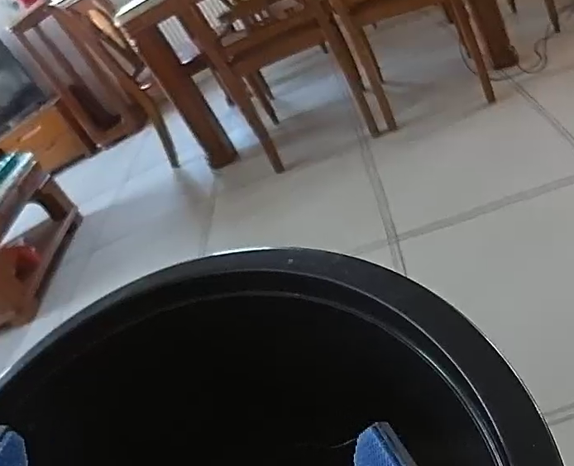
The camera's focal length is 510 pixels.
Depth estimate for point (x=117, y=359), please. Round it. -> around 10 in
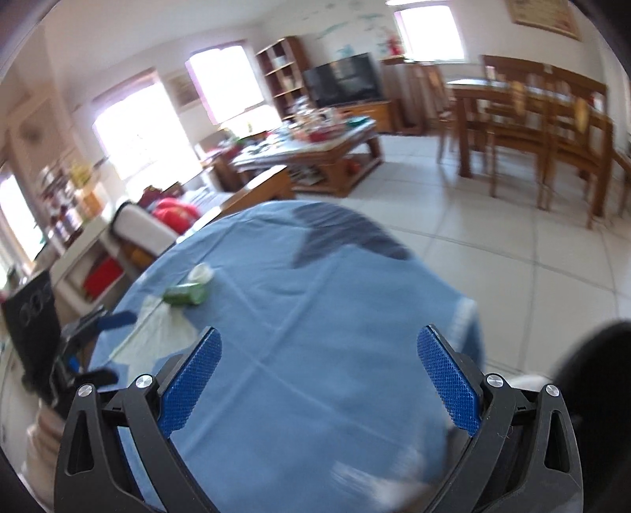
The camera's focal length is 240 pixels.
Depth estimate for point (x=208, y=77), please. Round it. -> around 108 in
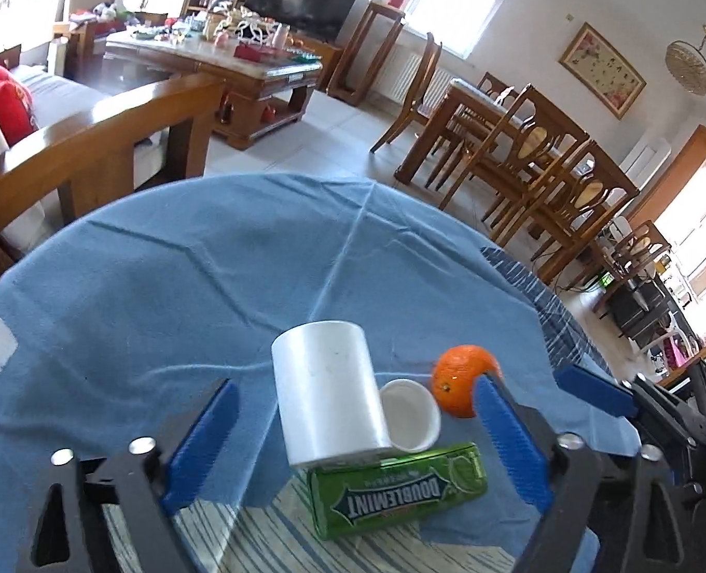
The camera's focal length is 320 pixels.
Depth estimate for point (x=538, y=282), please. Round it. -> around 12 in
